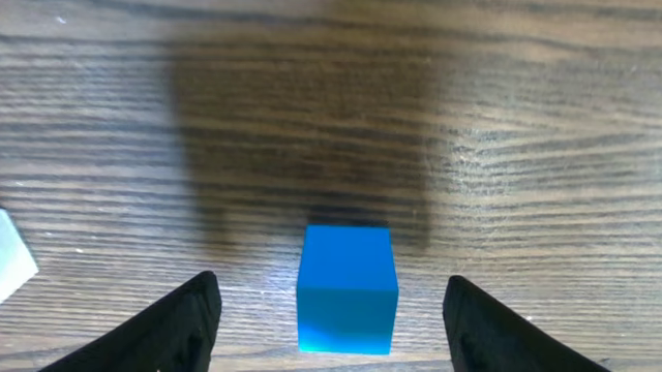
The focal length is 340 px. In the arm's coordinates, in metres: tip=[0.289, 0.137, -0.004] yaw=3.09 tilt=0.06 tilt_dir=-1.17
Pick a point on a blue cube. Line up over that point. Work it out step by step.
Blue cube: pixel (348, 278)
Going straight down, the gripper lands at: (330, 293)
Gap right in the picture: about 0.004 m
Gap up in the picture: about 0.013 m
Picture right, in the arm's axes = (cos(yaw), sin(yaw)) = (cos(3.09), sin(3.09)) = (-0.999, 0.052)
Picture up, in the arm's axes = (-sin(yaw), cos(yaw)) = (-0.052, -0.999)
Move = gap right * picture right + gap up * picture up = 0.004 * (-0.999, 0.052) + 0.013 * (-0.052, -0.999) = (-0.005, -0.013) m
Goal = tip + move = (0.289, 0.137) + (-0.005, -0.013) = (0.284, 0.124) m
Length of the move = sqrt((-0.005)^2 + (-0.013)^2) = 0.014 m
Lined up before the move (within 0.02 m)? 0.014 < 0.02, so yes
